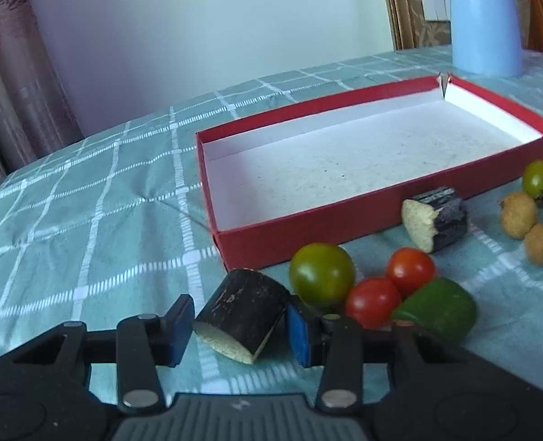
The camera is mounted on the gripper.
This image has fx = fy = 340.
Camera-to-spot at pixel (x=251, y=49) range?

Approximately 1055 millimetres.

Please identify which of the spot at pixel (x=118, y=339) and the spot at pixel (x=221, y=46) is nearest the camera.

The spot at pixel (x=118, y=339).

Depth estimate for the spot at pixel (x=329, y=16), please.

Approximately 990 millimetres.

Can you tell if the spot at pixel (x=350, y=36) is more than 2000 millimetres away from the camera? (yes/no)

No.

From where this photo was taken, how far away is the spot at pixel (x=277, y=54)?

Approximately 1068 millimetres.

